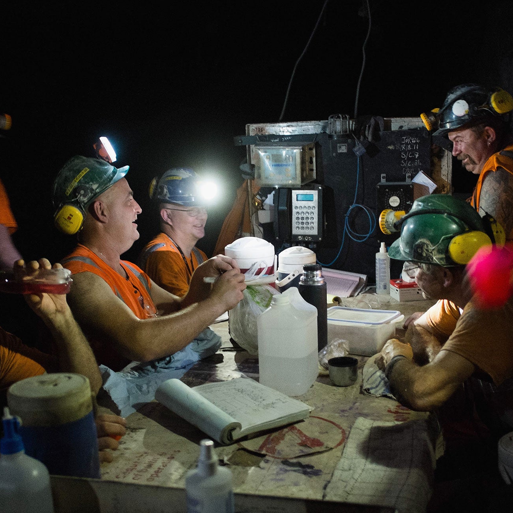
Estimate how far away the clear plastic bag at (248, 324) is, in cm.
286.3
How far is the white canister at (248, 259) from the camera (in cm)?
335.4
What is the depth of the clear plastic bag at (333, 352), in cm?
272.5
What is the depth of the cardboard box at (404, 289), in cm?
413.3
